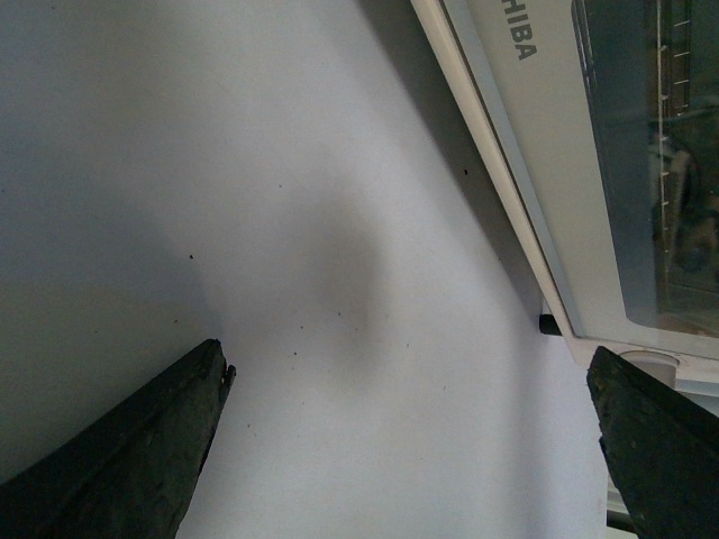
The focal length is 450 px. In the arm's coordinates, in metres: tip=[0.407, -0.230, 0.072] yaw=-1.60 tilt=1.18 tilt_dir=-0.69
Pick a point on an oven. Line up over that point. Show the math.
Oven: at (539, 167)
Where the gripper would land: (282, 363)
Offset right in the image ≈ 0.085 m
Offset up in the image ≈ 0.086 m
Image right, in the arm's axes = (cos(yaw), sin(yaw)) = (cos(-1.60), sin(-1.60)) = (-0.029, -1.000)
Image up, in the arm's axes = (-sin(yaw), cos(yaw)) = (1.000, -0.029)
Move = offset right * image right + offset up * image up = 0.085 * (-0.029, -1.000) + 0.086 * (1.000, -0.029) = (0.084, -0.087) m
New position = tip + move = (0.407, -0.230) + (0.084, -0.087) = (0.491, -0.317) m
Length of the move = sqrt(0.084^2 + (-0.087)^2) = 0.121 m
Lined up already (within 0.02 m)? 0.121 >= 0.02, so no
